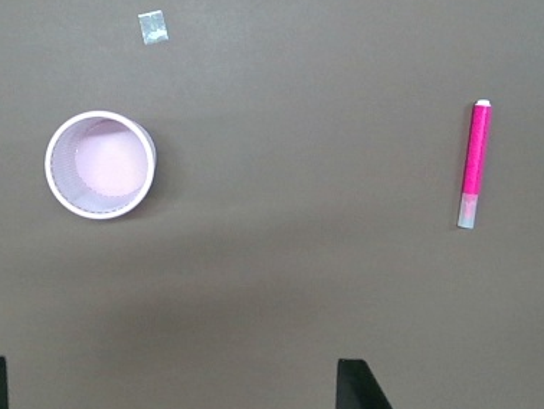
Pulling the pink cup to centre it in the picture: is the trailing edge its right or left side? left
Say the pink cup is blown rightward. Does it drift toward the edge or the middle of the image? the middle
